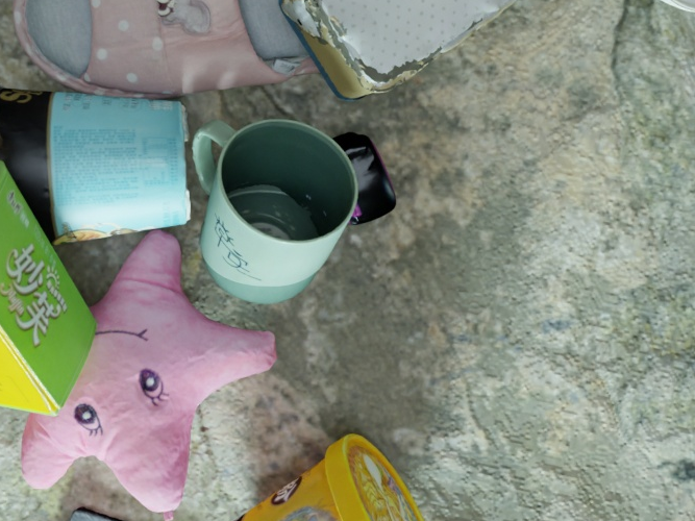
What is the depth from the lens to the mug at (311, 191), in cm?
59.7
